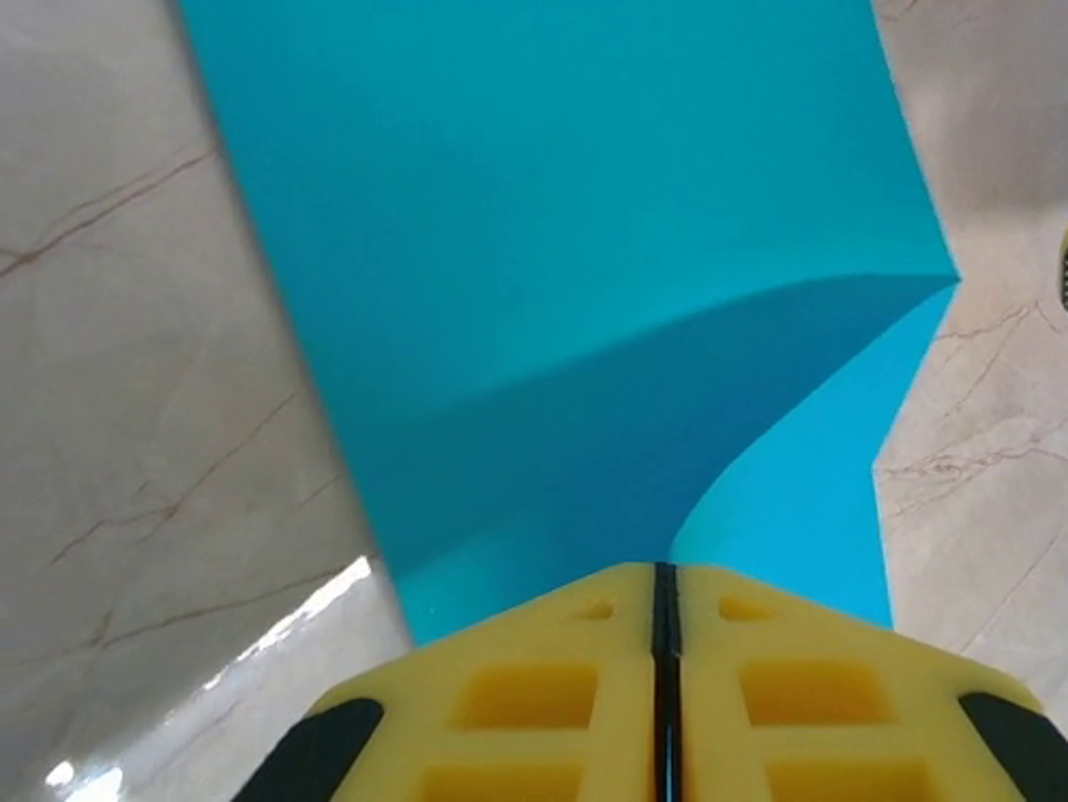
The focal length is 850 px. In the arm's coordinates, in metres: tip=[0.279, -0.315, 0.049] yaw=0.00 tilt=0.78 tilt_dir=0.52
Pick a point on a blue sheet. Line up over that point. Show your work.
Blue sheet: at (530, 28)
Where the gripper would land: (516, 528)
Error right in the image ≈ 0.003 m
Error up in the image ≈ 0.068 m
Image right, in the arm's axes = (cos(yaw), sin(yaw)) = (cos(0.00), sin(0.00)) = (1.000, 0.000)
Image up, in the arm's axes = (-sin(yaw), cos(yaw)) = (0.000, 1.000)
Move = error right × image right + error up × image up = 0.003 × (1.000, 0.000) + 0.068 × (0.000, 1.000) = (0.003, 0.068) m
Target = tip + move = (0.279, -0.315) + (0.003, 0.068) = (0.282, -0.247) m
Distance to move = √(0.003² + 0.068²) = 0.068 m
Lined up before moving (within 0.02 m)? 0.068 ≥ 0.02, so no
